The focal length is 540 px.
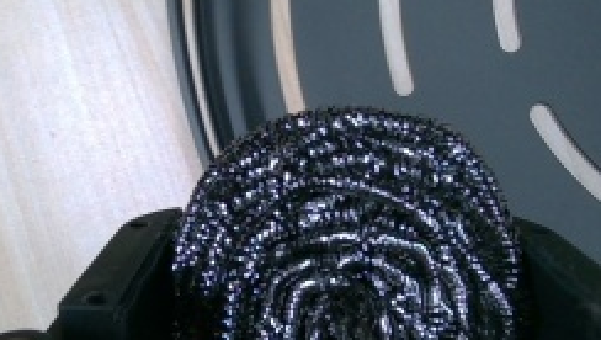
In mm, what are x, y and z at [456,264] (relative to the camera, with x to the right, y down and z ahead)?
(22, 14, 77)

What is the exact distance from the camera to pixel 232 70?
0.203 m

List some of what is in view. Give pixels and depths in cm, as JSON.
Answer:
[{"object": "dark slotted tray", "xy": [545, 23], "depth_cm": 19.7}]

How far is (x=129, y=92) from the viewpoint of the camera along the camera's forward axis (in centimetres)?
20.7

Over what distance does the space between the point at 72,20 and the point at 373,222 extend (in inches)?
7.03

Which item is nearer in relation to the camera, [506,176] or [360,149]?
[360,149]

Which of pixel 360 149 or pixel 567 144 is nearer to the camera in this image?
pixel 360 149

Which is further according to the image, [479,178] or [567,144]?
[567,144]

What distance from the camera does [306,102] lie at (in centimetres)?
20.2

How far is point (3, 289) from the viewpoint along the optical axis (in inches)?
8.17

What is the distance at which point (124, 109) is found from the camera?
207mm

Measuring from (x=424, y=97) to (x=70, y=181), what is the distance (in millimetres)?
139

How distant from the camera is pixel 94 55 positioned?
208mm

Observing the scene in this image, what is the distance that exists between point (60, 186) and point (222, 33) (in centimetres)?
8.7

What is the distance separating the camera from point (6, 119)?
21.0 cm

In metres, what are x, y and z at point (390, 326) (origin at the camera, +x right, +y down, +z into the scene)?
(0.013, 0.022, 0.076)

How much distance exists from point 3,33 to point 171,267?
175 mm

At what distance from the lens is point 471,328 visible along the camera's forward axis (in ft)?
0.253
